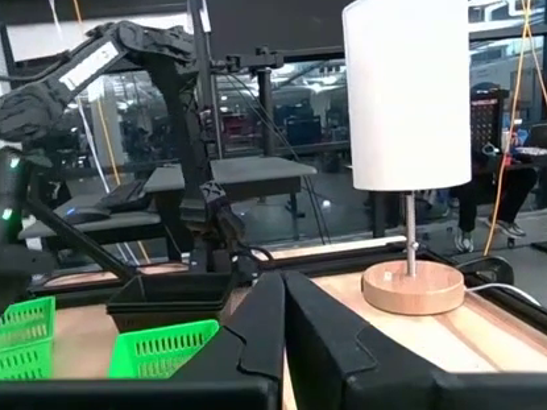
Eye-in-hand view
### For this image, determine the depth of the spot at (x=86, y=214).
107.4cm

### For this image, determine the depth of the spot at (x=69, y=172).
348.8cm

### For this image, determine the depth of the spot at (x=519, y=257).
305.3cm

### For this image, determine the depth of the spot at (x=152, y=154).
356.8cm

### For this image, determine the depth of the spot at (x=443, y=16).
51.8cm

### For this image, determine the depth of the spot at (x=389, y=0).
51.8cm

